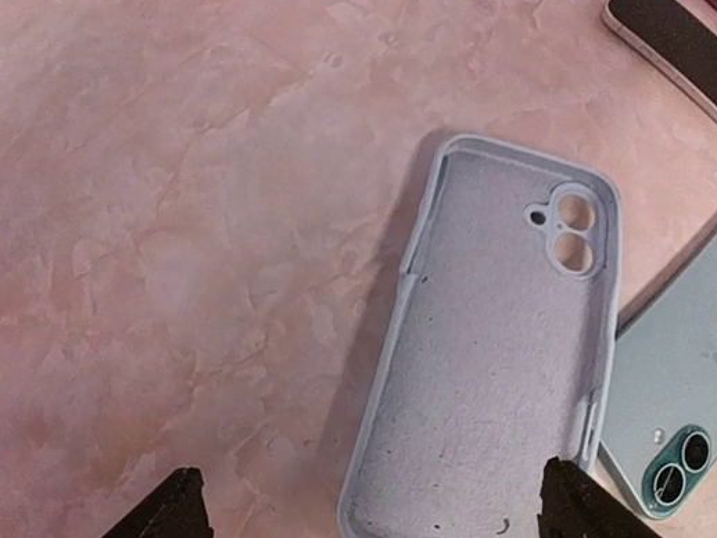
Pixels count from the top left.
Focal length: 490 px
* **the spot at pixel [266, 165] depth from viewpoint:** 176mm
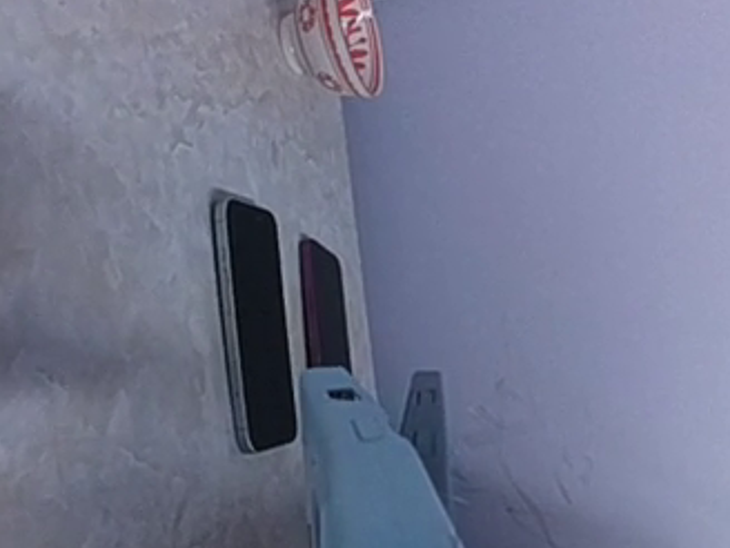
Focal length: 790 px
* **the spot at pixel [185, 108] depth from viewpoint:** 434mm
